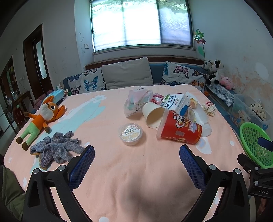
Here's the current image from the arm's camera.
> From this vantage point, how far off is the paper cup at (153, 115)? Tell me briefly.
Depth: 0.332 m.
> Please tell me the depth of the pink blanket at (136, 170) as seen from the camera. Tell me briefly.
0.217 m or so.
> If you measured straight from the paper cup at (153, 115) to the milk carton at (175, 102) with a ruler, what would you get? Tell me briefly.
Looks like 0.082 m.
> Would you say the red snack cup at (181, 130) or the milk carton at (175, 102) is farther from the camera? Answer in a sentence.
I think the milk carton.
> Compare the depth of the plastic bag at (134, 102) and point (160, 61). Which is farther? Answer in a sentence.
That would be point (160, 61).
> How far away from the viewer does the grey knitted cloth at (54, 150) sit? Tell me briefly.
Maybe 0.227 m.
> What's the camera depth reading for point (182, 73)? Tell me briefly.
Approximately 1.121 m.
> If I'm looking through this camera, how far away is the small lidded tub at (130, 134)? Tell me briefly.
Depth: 0.278 m.
